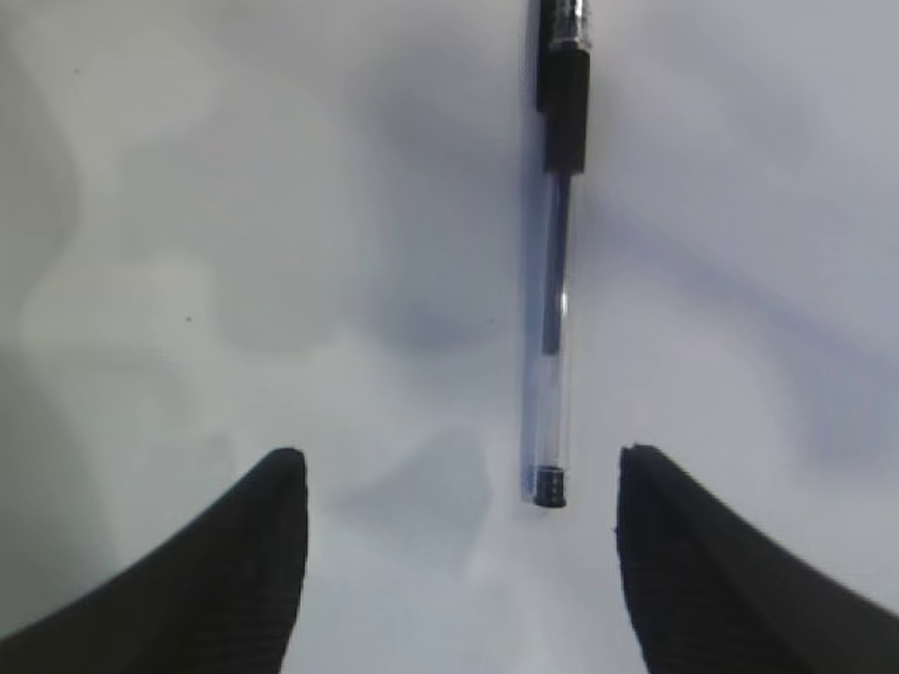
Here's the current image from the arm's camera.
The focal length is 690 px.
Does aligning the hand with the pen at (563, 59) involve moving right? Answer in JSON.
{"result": true}
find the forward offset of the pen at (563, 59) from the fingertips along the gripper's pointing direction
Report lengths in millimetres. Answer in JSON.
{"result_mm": 84}
